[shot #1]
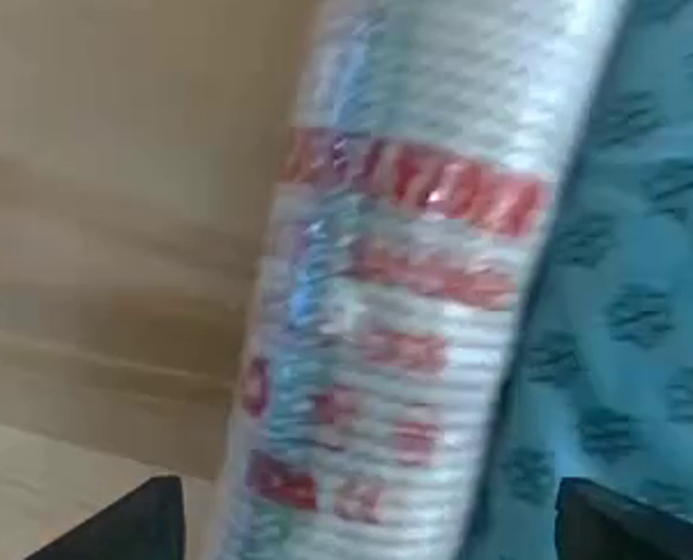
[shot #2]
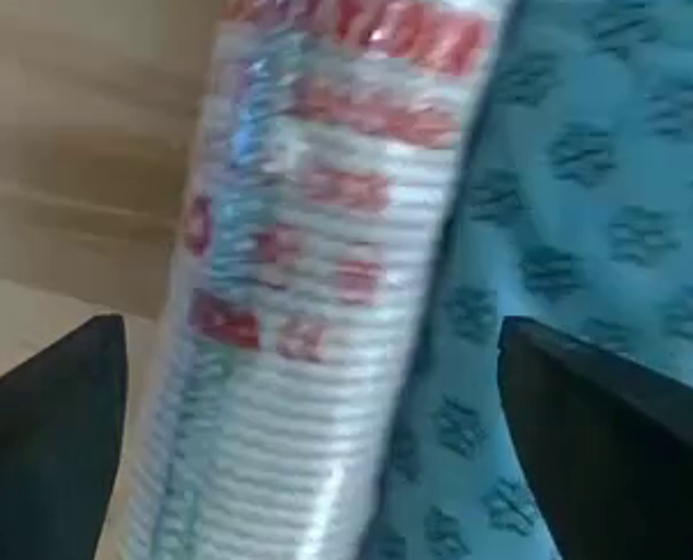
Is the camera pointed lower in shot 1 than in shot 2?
no
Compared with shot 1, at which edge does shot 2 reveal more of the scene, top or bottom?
bottom
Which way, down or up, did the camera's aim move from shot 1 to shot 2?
down
